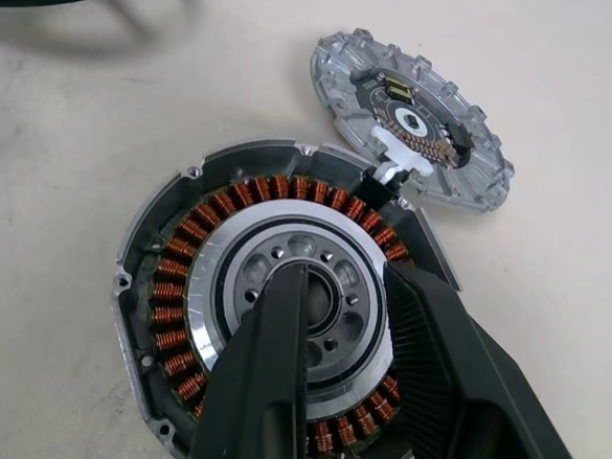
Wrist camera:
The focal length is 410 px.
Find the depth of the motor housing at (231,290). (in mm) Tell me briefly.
The range from the camera to the motor housing at (231,290) is 105 mm.
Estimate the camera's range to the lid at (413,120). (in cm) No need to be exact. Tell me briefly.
The z-distance from the camera to the lid at (413,120) is 16 cm.
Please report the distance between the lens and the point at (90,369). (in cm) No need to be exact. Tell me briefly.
The point at (90,369) appears at a camera distance of 11 cm.
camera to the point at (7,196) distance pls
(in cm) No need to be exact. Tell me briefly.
The estimated depth of the point at (7,196) from the camera is 12 cm.
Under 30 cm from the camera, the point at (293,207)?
Yes.
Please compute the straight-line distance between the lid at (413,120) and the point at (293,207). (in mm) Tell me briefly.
The lid at (413,120) and the point at (293,207) sit about 74 mm from each other.
